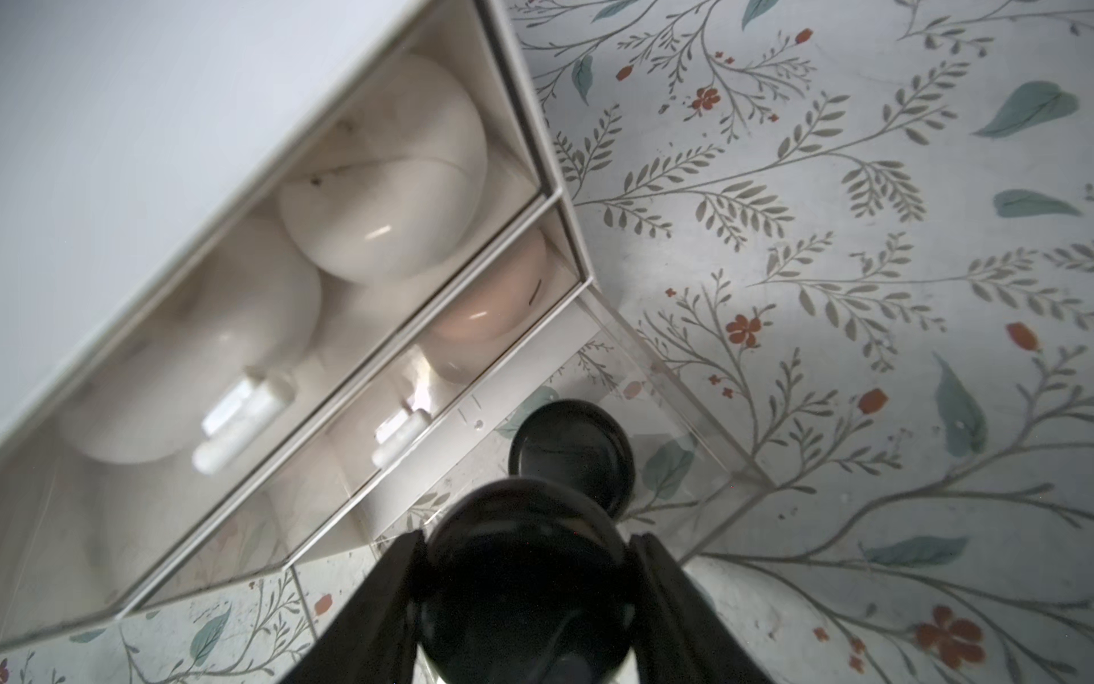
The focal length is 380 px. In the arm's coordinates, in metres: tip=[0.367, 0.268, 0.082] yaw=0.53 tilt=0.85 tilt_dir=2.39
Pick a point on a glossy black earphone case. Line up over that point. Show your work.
Glossy black earphone case: pixel (521, 603)
Spot straight below the gripper: (532, 554)
Gap right in the image ≈ 0.003 m
Gap up in the image ≈ -0.005 m
Image right, in the arm's axes = (cos(yaw), sin(yaw)) = (cos(0.53), sin(0.53)) = (0.863, 0.506)
Image up, in the arm's axes = (-sin(yaw), cos(yaw)) = (-0.506, 0.863)
Move = gap right × image right + gap up × image up = 0.003 × (0.863, 0.506) + (-0.005) × (-0.506, 0.863) = (0.005, -0.003) m
Goal = tip + move = (0.367, 0.268) + (0.005, -0.003) = (0.372, 0.265) m
Length of the move = √(0.005² + (-0.003)²) = 0.006 m
Lined up before the move (within 0.02 m)? 0.006 < 0.02, so yes
